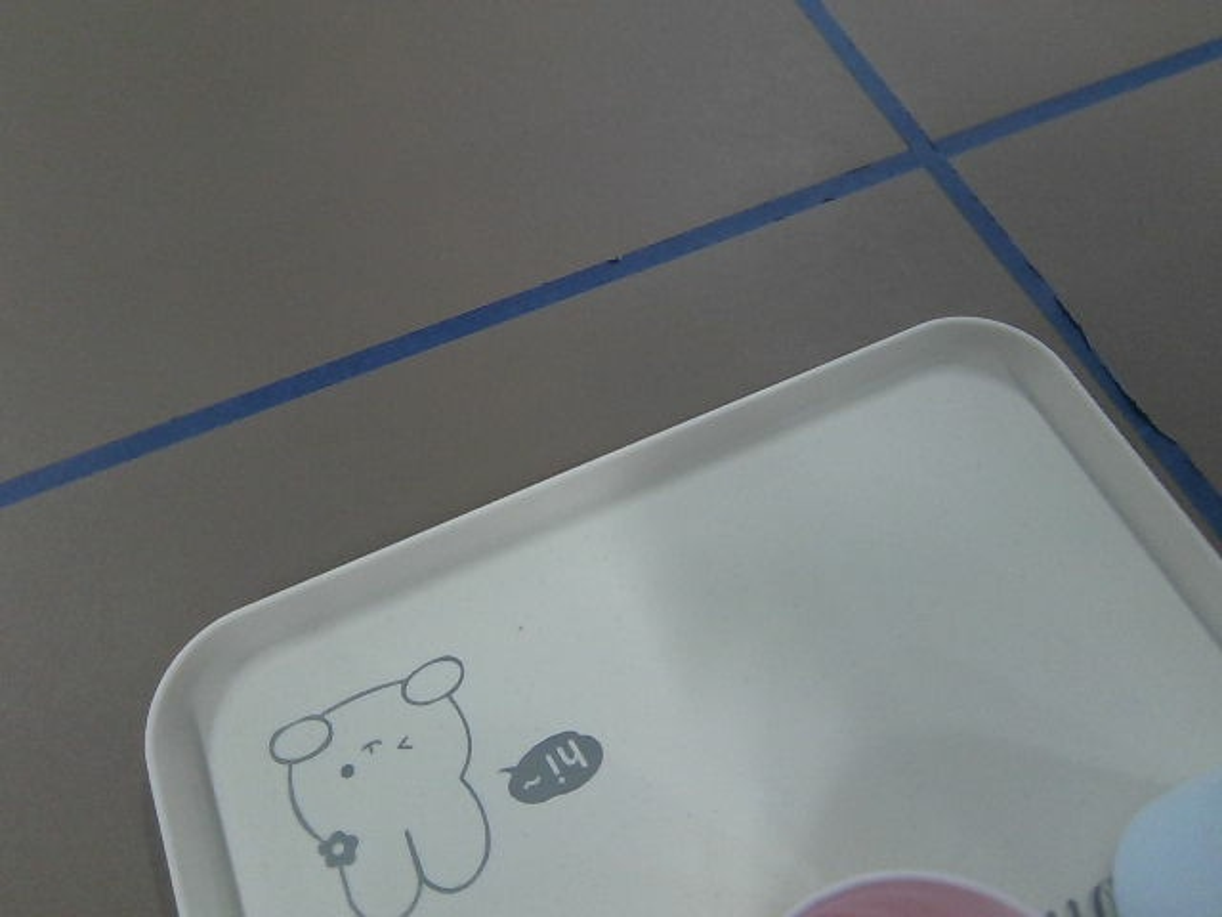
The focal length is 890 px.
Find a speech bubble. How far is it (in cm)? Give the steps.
Pixel: (566, 759)
Edges: (509, 790), (597, 745)
Span in the image = √((597 - 509)² + (790 - 745)²) = 99 px
True span ≈ 2.8 cm
Depth = focal length · true span / span in the image = 890 · 2.8 / 99 = 25.2 cm
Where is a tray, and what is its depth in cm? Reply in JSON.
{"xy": [881, 616], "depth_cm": 27.1}
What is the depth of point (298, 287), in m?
0.334
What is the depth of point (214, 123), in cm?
37.3
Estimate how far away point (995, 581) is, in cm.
27.4
